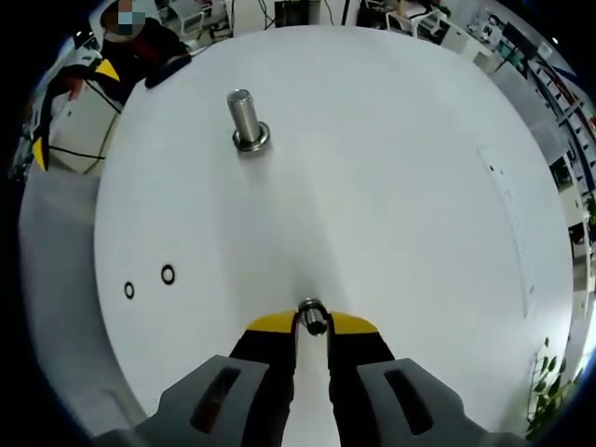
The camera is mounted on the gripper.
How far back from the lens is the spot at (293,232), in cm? 16.1 cm
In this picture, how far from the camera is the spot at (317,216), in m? 0.164 m
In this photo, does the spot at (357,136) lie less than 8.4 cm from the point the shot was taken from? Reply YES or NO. NO
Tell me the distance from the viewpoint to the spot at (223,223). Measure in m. 0.161 m
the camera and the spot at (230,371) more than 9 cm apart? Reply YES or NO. NO
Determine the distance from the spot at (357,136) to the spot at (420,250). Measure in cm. 13.0 cm
